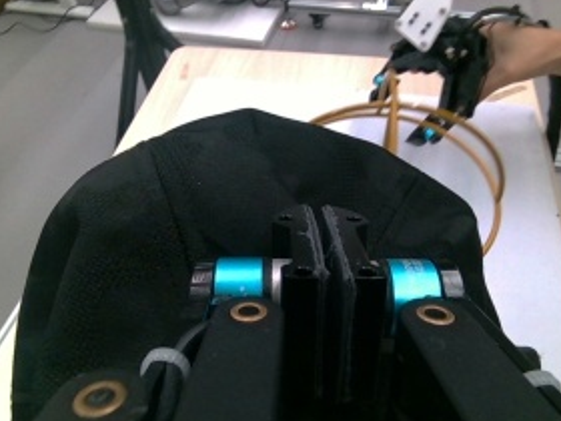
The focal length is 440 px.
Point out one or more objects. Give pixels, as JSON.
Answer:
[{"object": "cap", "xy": [251, 213]}]

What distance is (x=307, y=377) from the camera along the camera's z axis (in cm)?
8.5

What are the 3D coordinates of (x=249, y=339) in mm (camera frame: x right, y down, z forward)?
(-5, 20, 67)

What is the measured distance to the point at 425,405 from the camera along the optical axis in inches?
2.51

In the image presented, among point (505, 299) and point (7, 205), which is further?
point (7, 205)

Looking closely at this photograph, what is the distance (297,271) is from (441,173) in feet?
1.701

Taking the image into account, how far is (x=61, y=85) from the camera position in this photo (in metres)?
1.709

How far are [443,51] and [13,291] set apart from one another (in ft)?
3.842

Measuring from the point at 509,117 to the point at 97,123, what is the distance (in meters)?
1.366

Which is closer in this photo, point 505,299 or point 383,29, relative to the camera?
point 505,299

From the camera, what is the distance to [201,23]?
5.829 feet

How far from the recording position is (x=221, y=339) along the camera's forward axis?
0.219 feet

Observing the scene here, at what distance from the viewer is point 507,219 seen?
1.670ft

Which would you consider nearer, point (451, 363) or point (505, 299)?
point (451, 363)

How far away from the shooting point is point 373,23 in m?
1.849

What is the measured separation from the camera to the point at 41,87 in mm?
1709

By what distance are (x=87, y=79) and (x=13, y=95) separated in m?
0.287

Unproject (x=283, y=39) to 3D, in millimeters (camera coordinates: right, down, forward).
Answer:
(12, -701, 1800)
